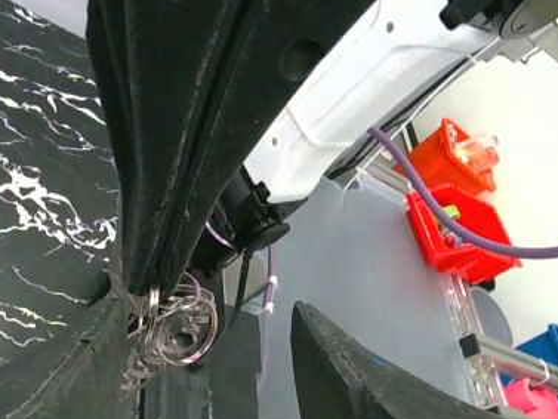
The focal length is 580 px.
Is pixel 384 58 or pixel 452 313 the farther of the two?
pixel 452 313

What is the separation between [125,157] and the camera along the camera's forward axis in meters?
0.156

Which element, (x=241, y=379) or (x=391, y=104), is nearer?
(x=391, y=104)

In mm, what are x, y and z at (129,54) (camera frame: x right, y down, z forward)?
(-29, -30, 110)

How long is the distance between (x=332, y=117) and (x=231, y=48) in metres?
0.324

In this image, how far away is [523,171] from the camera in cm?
272.1

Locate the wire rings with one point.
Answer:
(184,327)

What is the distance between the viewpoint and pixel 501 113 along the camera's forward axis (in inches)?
113.75

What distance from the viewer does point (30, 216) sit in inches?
18.89

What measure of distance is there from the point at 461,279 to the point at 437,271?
0.207 feet

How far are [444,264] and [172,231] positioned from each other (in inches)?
32.44

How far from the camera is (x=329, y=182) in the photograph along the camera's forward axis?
2.828 feet

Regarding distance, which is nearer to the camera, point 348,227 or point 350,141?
point 350,141

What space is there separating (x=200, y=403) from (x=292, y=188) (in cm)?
20.2

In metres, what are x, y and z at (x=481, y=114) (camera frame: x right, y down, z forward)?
(0.976, -0.456, 2.965)

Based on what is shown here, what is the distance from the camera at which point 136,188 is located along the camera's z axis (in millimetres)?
135

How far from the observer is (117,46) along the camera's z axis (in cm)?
13.9

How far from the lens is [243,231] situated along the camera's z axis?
0.496 meters
